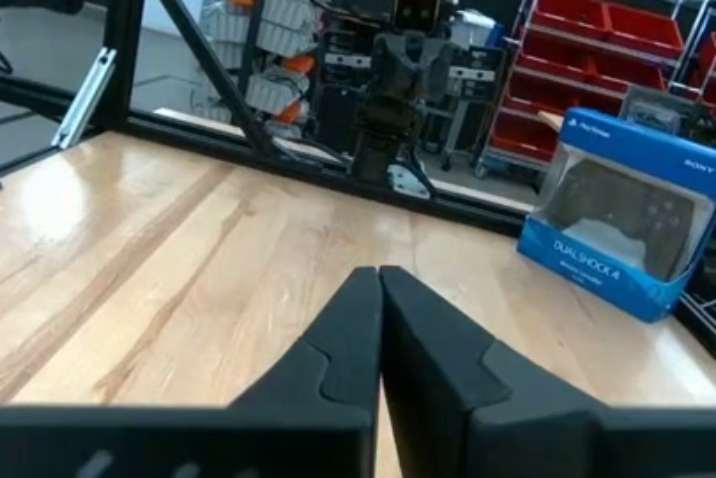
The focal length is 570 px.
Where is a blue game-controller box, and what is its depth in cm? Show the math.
Location: (637, 190)
Edge pixels: (598, 294), (658, 131)
Size in the image = √((658 - 598)² + (294 - 131)²) = 174 px
True size ≈ 18.5 cm
Distance = focal length · true size / size in the image = 570 · 18.5 / 174 = 60.6 cm
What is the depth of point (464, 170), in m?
4.405
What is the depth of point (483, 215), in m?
0.753
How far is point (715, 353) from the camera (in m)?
0.549
